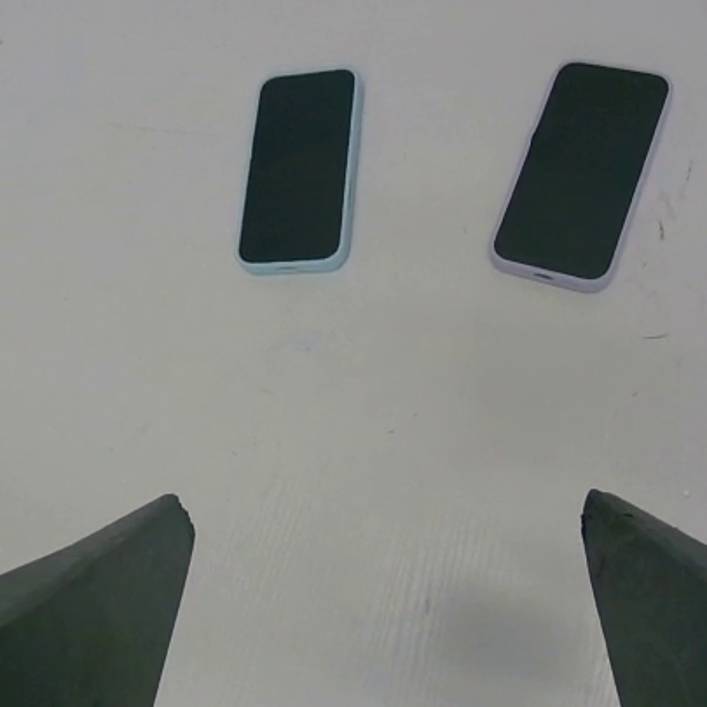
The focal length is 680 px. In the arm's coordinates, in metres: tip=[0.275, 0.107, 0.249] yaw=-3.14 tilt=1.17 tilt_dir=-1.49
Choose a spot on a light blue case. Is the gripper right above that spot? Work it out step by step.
Light blue case: at (264, 269)
Where the gripper would land: (474, 578)
Error right in the picture ≈ -0.130 m
Error up in the picture ≈ 0.198 m
Picture right, in the arm's axes = (cos(yaw), sin(yaw)) = (cos(-3.14), sin(-3.14)) = (-1.000, -0.002)
Picture up, in the arm's axes = (-sin(yaw), cos(yaw)) = (0.002, -1.000)
Move = error right * picture right + error up * picture up = -0.130 * (-1.000, -0.002) + 0.198 * (0.002, -1.000) = (0.130, -0.198) m
Goal = tip + move = (0.275, 0.107) + (0.130, -0.198) = (0.405, -0.091) m
Length of the move = sqrt(0.130^2 + (-0.198)^2) = 0.237 m
Lined up (within 0.02 m)? 0.237 >= 0.02, so no
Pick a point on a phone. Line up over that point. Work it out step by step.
Phone: at (562, 222)
Where the gripper would land: (474, 578)
Error right in the picture ≈ 0.060 m
Error up in the picture ≈ 0.205 m
Picture right, in the arm's axes = (cos(yaw), sin(yaw)) = (cos(-3.14), sin(-3.14)) = (-1.000, -0.002)
Picture up, in the arm's axes = (-sin(yaw), cos(yaw)) = (0.002, -1.000)
Move = error right * picture right + error up * picture up = 0.060 * (-1.000, -0.002) + 0.205 * (0.002, -1.000) = (-0.060, -0.205) m
Goal = tip + move = (0.275, 0.107) + (-0.060, -0.205) = (0.215, -0.098) m
Length of the move = sqrt((-0.060)^2 + (-0.205)^2) = 0.214 m
Lined up to begin with (within 0.02 m)? 0.214 >= 0.02, so no
